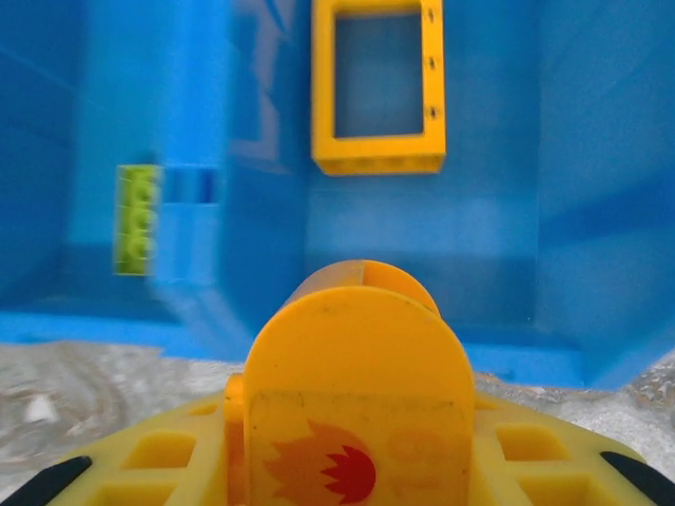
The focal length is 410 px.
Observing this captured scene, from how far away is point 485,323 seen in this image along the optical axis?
0.217m

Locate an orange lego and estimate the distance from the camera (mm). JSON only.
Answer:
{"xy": [360, 390], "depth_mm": 62}

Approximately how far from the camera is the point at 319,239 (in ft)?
0.761

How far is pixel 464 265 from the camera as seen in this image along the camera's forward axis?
0.221m

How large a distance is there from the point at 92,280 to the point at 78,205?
0.158ft

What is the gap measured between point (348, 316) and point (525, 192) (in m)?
0.190

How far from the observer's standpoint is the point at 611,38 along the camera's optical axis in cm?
15.4

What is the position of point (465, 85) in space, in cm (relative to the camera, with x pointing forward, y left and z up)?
(22.8, -7.0, 9.3)

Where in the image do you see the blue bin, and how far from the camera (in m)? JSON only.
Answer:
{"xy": [591, 211], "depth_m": 0.166}

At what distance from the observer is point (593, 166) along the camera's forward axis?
0.165m

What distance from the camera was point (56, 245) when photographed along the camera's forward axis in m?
0.244

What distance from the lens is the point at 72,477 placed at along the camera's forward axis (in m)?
0.058

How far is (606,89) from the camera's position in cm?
15.7

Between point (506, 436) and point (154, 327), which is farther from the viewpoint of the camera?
point (154, 327)

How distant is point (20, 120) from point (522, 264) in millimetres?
281

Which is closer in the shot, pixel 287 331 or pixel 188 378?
pixel 287 331

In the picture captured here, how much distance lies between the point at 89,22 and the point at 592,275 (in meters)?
0.319

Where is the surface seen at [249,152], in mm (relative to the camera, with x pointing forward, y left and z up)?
(148, 32, 36)
